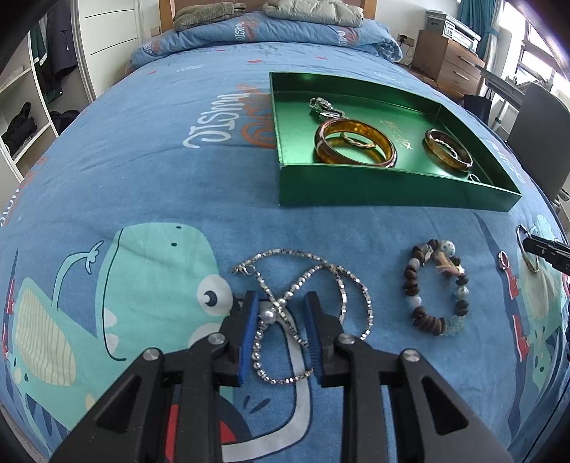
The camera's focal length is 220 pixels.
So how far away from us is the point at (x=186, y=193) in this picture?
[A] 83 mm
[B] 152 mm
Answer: [B] 152 mm
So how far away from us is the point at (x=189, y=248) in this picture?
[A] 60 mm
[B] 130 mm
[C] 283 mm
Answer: [B] 130 mm
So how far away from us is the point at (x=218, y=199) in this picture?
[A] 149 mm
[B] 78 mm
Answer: [A] 149 mm
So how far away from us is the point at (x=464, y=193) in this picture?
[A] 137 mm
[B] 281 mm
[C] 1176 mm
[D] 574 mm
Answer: [A] 137 mm
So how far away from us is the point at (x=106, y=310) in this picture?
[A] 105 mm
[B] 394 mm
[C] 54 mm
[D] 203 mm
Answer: [A] 105 mm
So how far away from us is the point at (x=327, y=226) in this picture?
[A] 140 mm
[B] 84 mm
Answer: [A] 140 mm
